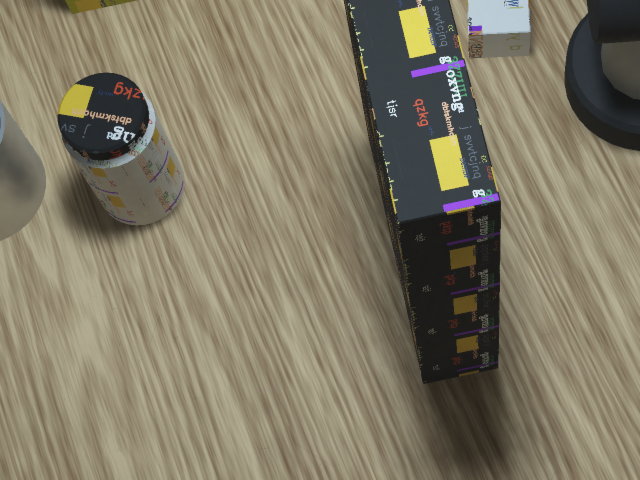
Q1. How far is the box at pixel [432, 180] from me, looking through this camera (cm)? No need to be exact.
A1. 72

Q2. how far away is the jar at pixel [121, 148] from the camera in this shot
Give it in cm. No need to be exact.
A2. 94

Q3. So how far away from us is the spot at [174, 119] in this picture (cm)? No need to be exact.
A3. 108

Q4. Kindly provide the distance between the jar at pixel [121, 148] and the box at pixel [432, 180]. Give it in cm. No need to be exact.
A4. 29

